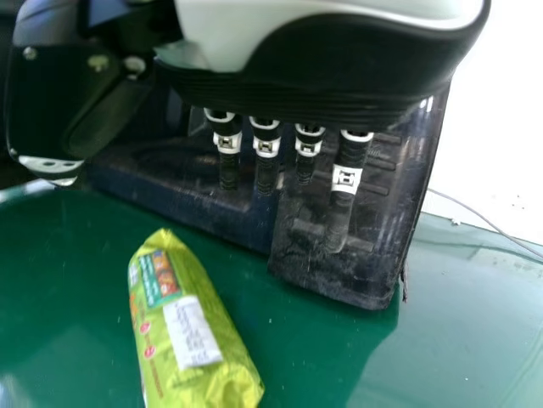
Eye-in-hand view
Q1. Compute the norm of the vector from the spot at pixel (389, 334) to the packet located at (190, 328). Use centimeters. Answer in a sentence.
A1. The distance is about 16.0cm.

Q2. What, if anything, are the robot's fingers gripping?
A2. Nothing

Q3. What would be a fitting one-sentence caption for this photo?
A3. A black and white robot hand hovers near a yellow-green packet on a glossy tabletop.

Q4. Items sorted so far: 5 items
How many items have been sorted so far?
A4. So far, 5 items have been sorted.

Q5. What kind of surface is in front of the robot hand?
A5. A smooth, shiny green surface

